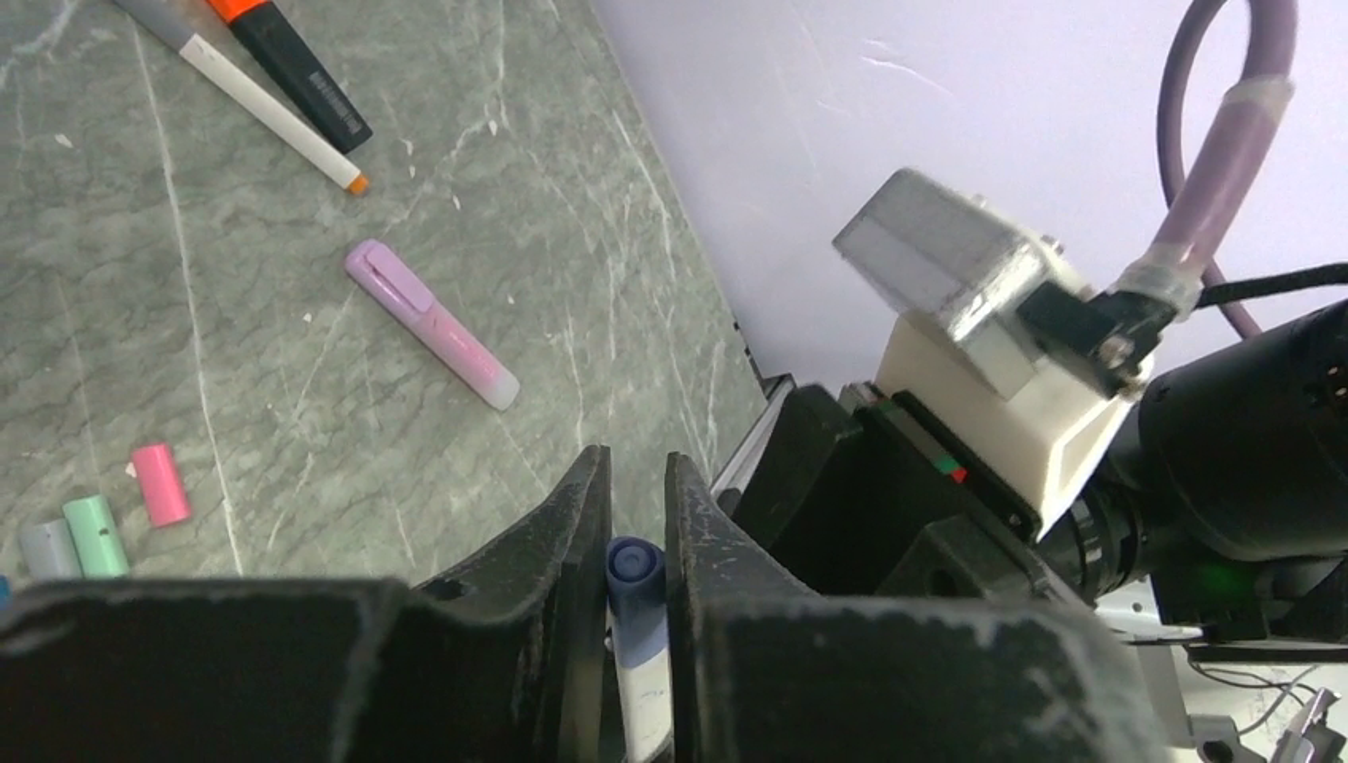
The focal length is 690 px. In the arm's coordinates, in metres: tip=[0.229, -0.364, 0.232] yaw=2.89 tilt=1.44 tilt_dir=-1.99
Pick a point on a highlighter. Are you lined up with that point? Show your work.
Highlighter: at (433, 323)
Spot straight below the gripper: (214, 578)
Offset right in the image: about 0.061 m
Offset up in the image: about 0.143 m
Image right, in the arm's axes = (cos(yaw), sin(yaw)) = (cos(2.89), sin(2.89)) = (-0.969, 0.249)
Image up, in the arm's axes = (-sin(yaw), cos(yaw)) = (-0.249, -0.969)
Move = offset right * image right + offset up * image up = 0.061 * (-0.969, 0.249) + 0.143 * (-0.249, -0.969) = (-0.095, -0.123) m
New position = tip + move = (0.229, -0.364) + (-0.095, -0.123) = (0.134, -0.487) m
Distance to move = sqrt((-0.095)^2 + (-0.123)^2) = 0.155 m
Lined up (within 0.02 m)? 0.155 >= 0.02, so no
